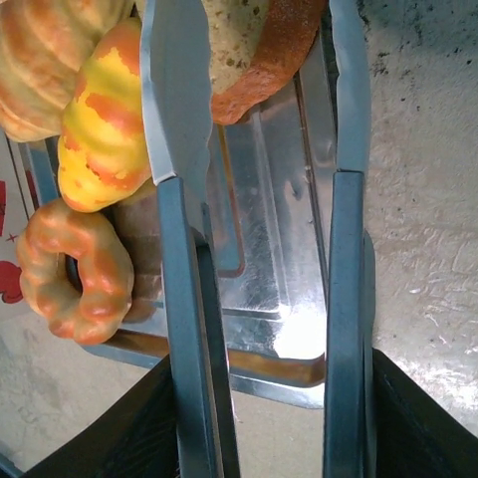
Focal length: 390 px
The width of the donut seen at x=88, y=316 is 9.8 centimeters.
